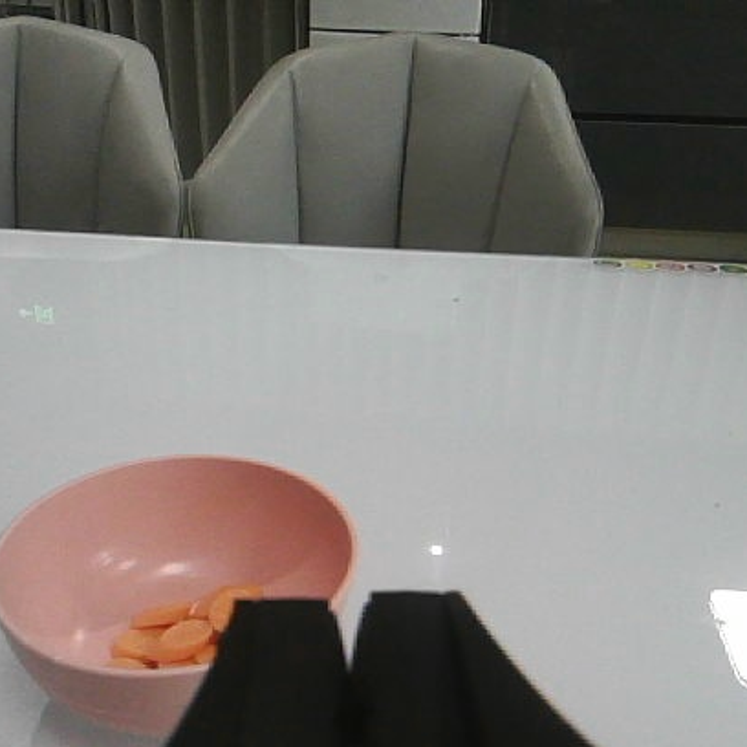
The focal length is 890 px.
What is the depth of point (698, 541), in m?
0.432
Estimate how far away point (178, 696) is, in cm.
28.6
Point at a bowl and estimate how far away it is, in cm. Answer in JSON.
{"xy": [140, 535], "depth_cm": 38.8}
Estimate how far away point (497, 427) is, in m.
0.529
